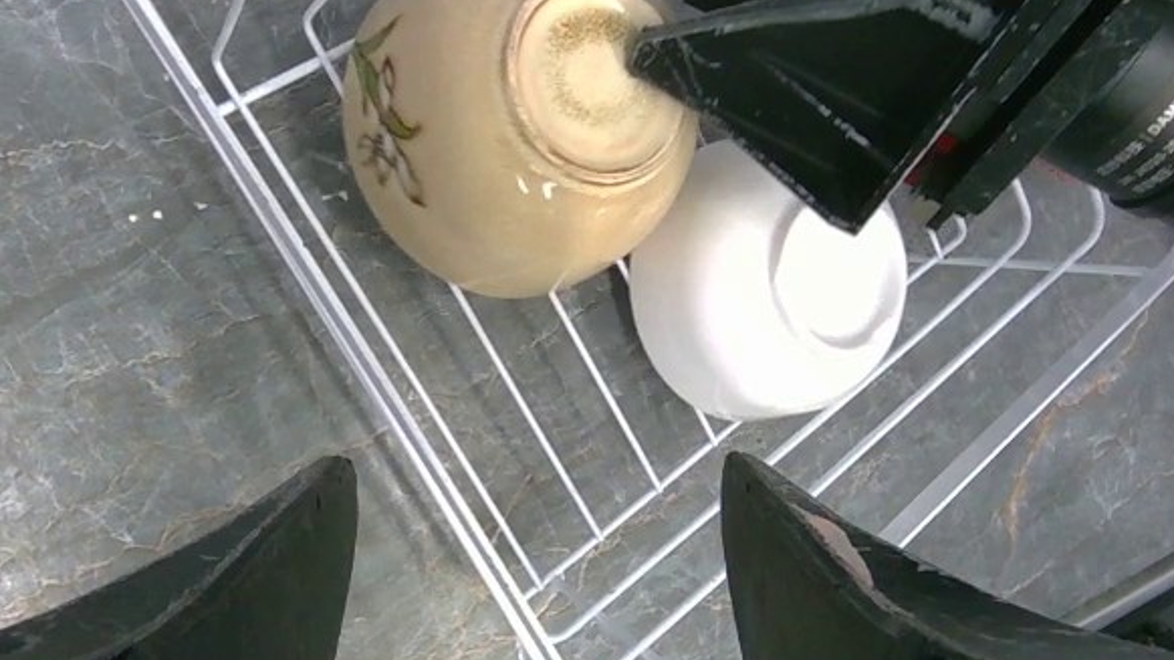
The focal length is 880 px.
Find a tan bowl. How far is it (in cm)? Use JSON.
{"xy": [517, 146], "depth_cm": 23.2}
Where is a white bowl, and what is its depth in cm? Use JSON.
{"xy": [767, 293], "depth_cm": 28.9}
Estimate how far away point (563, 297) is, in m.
0.342
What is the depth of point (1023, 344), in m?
0.456
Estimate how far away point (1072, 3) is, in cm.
17.6
